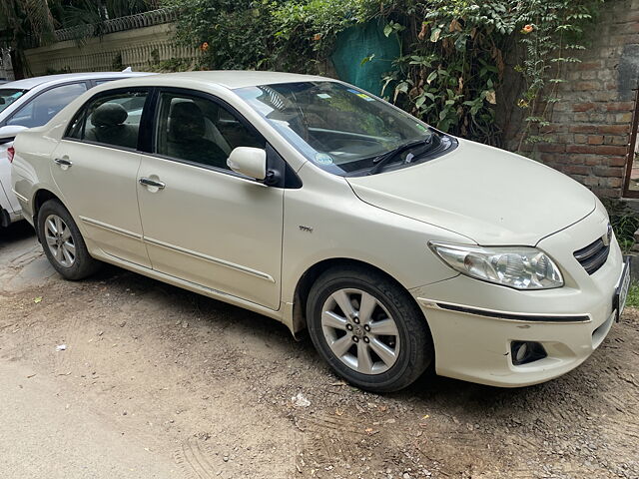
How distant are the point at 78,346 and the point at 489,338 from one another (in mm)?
2645

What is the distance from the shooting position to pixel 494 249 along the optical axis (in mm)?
2490

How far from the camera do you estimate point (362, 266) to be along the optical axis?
2.84m

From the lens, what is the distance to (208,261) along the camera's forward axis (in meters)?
3.45

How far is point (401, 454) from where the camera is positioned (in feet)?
8.48

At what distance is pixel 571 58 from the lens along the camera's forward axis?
491cm

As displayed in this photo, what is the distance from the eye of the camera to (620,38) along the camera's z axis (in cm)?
481

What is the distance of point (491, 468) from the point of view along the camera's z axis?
2.47 m

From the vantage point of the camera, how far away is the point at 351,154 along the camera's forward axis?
321 cm

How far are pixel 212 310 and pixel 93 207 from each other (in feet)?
3.80

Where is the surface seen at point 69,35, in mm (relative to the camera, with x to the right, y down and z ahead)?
(-5189, -4236, 11531)

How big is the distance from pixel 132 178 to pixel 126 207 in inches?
8.7

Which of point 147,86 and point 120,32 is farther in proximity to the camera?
point 120,32

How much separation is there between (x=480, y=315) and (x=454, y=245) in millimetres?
334

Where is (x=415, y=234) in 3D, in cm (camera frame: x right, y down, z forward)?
(45, -3, 260)

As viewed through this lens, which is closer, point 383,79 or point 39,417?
point 39,417

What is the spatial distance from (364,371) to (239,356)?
0.89 m

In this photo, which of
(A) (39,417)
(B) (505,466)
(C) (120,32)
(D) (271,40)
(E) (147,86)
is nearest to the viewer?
(B) (505,466)

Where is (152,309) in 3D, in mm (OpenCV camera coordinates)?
(-1246, 524, 4141)

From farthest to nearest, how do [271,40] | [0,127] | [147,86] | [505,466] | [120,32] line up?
[120,32]
[271,40]
[0,127]
[147,86]
[505,466]

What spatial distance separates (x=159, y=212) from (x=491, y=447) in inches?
94.4

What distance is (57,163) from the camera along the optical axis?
427 centimetres

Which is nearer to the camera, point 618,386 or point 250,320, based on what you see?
point 618,386
